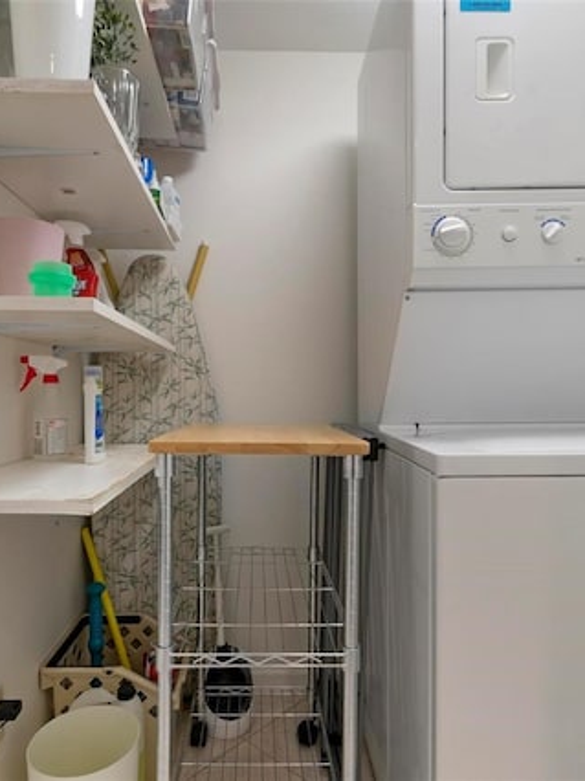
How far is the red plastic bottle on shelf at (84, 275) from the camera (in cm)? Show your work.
Opposite edges: (75, 246), (91, 297)
Physical size: about 14.3 cm
Apparent size = sqrt((91 - 75)^2 + (297 - 246)^2) = 53 px
Focal length: about 510 px
Depth = focal length * physical size / apparent size = 510 * 14.3 / 53 = 137.6 cm
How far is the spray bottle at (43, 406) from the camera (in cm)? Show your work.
Opposite edges: (43, 354), (43, 457)
Physical size: about 30.2 cm
Apparent size = 457 - 354 = 103 px
Depth = focal length * physical size / apparent size = 510 * 30.2 / 103 = 149.5 cm
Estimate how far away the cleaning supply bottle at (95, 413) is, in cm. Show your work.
Opposite edges: (93, 364), (94, 461)
Physical size: about 25.9 cm
Apparent size = sqrt((94 - 93)^2 + (461 - 364)^2) = 97 px
Depth = focal length * physical size / apparent size = 510 * 25.9 / 97 = 136.2 cm
